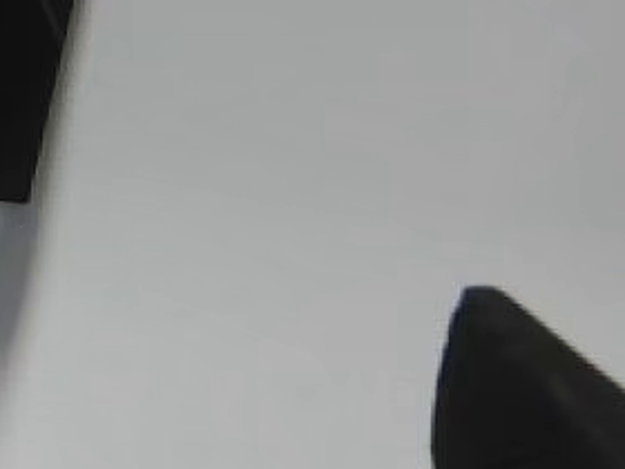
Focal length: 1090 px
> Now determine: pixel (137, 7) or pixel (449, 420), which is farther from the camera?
pixel (137, 7)
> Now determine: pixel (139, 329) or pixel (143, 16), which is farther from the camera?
pixel (143, 16)
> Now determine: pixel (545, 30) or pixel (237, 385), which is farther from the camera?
pixel (545, 30)
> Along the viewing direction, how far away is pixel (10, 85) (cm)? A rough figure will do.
43 cm
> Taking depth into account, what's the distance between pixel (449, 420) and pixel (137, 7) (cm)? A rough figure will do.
38 cm
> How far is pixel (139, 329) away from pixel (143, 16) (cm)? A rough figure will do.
15 cm
